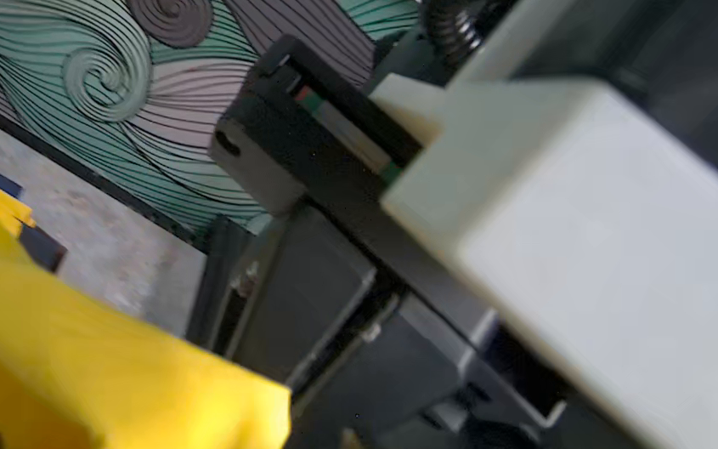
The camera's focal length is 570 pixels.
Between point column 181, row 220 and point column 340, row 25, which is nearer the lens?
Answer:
Point column 340, row 25
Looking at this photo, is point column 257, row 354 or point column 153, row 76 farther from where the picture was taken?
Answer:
Point column 153, row 76
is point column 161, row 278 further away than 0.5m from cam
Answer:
Yes
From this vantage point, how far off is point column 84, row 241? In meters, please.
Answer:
0.624m
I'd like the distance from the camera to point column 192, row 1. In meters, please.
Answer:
0.624m
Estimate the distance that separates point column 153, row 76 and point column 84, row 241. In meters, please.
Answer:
0.213m
